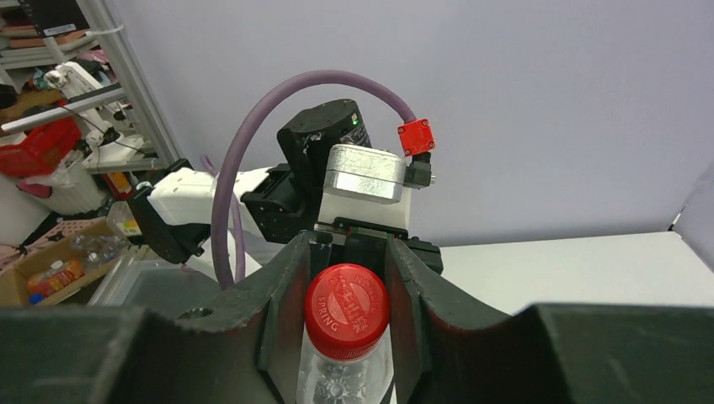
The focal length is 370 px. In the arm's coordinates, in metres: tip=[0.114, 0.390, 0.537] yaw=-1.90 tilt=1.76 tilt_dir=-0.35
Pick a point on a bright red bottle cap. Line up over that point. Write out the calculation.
Bright red bottle cap: at (345, 300)
Spot straight below the gripper: below the picture
Error right in the picture ≈ 0.001 m
Error up in the picture ≈ -0.029 m (as if seen from straight overhead; perspective puts the point's pixel above the landing spot)
Picture right, in the arm's axes = (cos(yaw), sin(yaw)) = (cos(-1.90), sin(-1.90)) = (-0.323, -0.946)
Picture up, in the arm's axes = (-sin(yaw), cos(yaw)) = (0.946, -0.323)
Move = error right * picture right + error up * picture up = 0.001 * (-0.323, -0.946) + (-0.029) * (0.946, -0.323) = (-0.028, 0.008) m
Target = tip + move = (0.114, 0.390) + (-0.028, 0.008) = (0.086, 0.398) m
Distance to move = sqrt((-0.028)^2 + 0.008^2) = 0.029 m
Already lined up (within 0.02 m)? 0.029 >= 0.02, so no
